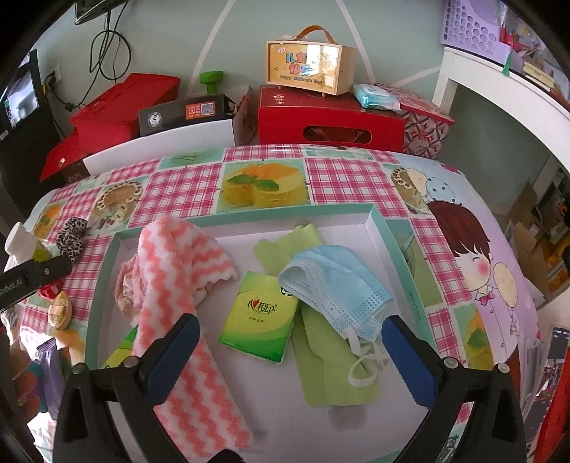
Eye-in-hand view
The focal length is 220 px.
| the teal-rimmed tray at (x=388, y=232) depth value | 7.7 in |
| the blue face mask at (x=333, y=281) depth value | 6.1 in |
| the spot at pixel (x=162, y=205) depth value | 10.0 in |
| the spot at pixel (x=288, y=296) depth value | 6.2 in |
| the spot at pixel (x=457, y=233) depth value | 9.2 in |
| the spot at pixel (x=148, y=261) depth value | 5.3 in |
